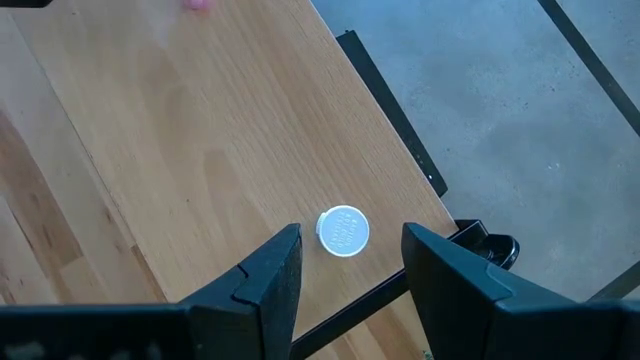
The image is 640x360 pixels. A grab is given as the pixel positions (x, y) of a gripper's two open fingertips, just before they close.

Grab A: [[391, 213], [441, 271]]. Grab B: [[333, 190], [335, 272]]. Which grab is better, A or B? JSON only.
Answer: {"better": "B", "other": "misses"}

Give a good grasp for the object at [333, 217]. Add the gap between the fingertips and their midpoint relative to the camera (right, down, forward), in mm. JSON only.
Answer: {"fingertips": [[330, 269], [344, 192]], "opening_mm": 47, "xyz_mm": [6, 30, 194]}

